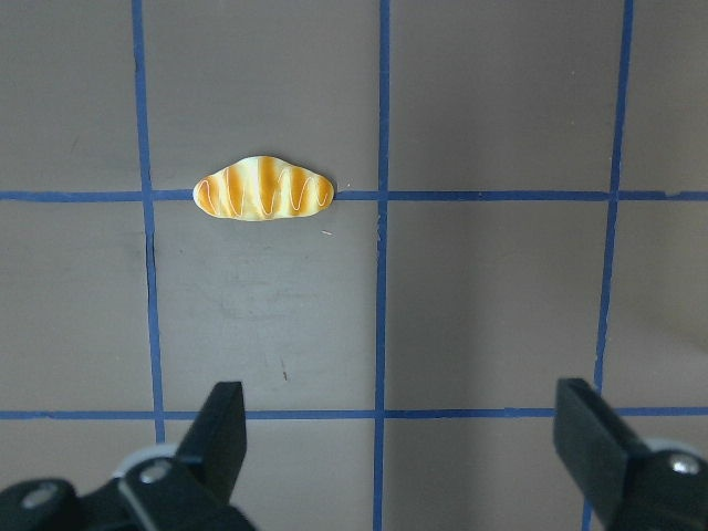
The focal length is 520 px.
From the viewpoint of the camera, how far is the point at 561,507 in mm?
592

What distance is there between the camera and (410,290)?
548mm

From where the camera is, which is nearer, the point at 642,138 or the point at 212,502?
the point at 212,502

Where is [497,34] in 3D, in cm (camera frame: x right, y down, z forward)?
(13.2, -22.6, 50.9)

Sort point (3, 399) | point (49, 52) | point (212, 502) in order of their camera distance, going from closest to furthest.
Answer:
point (212, 502), point (49, 52), point (3, 399)

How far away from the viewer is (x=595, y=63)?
20.28 inches

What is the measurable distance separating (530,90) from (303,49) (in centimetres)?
22.9

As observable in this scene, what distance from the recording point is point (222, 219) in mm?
531

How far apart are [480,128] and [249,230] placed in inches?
10.13

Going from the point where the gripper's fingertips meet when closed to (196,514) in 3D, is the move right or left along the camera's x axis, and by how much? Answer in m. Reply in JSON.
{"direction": "left", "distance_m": 0.037}

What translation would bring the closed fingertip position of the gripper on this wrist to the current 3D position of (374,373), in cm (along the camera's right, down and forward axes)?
(0.1, 8.0, 40.2)

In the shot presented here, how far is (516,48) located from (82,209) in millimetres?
465

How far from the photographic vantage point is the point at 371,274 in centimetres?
54.4

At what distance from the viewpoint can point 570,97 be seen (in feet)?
1.71

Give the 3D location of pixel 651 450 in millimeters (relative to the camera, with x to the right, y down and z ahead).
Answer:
(60, 39, 108)

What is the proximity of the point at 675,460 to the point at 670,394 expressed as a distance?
0.56m

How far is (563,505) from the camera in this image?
59.2cm

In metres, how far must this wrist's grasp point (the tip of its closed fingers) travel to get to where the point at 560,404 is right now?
0.05

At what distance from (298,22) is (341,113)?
0.312 feet

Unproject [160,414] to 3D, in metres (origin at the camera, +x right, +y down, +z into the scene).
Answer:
(-0.220, 0.164, 0.564)

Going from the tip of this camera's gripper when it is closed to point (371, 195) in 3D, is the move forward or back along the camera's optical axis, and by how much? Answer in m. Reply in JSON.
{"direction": "forward", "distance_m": 0.372}

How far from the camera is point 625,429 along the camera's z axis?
0.373ft

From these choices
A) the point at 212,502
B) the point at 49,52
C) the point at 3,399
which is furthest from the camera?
the point at 3,399

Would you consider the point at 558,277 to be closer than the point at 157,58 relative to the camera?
No

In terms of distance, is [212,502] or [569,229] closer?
[212,502]

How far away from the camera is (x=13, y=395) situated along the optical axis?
0.56m

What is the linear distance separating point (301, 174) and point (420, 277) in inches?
6.42
